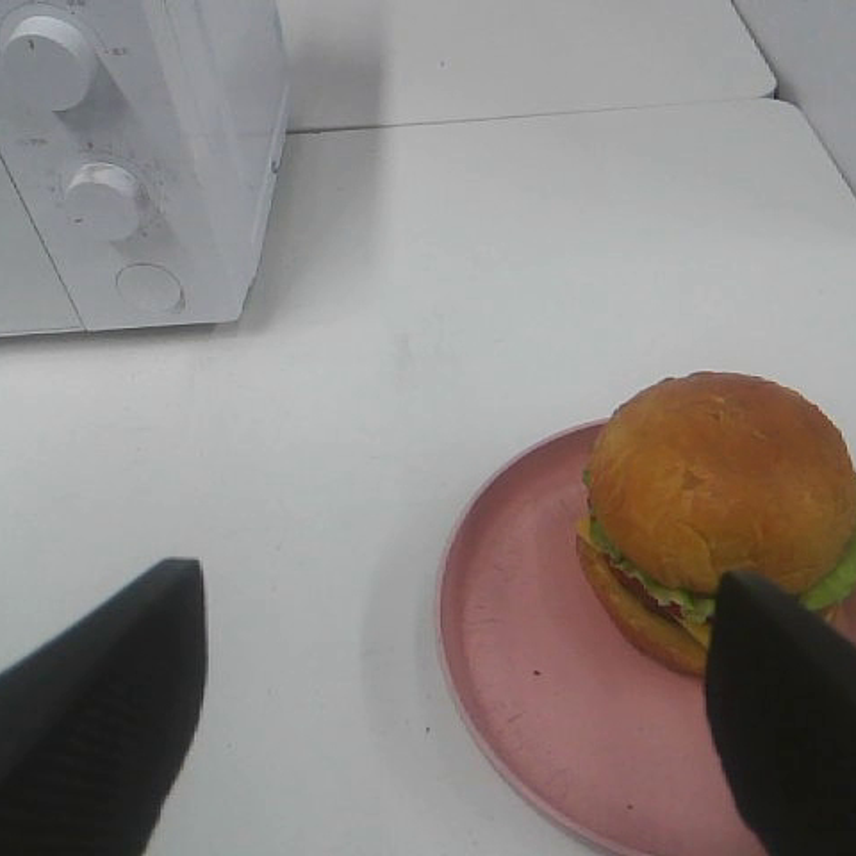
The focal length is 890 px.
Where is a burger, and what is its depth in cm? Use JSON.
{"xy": [717, 473], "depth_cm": 32.3}
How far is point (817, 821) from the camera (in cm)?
9.1
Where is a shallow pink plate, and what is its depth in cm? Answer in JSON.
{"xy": [598, 732], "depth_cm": 35.5}
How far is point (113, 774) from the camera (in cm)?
8.7
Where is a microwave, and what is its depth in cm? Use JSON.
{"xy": [91, 143], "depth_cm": 43.4}
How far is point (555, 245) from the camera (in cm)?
57.1
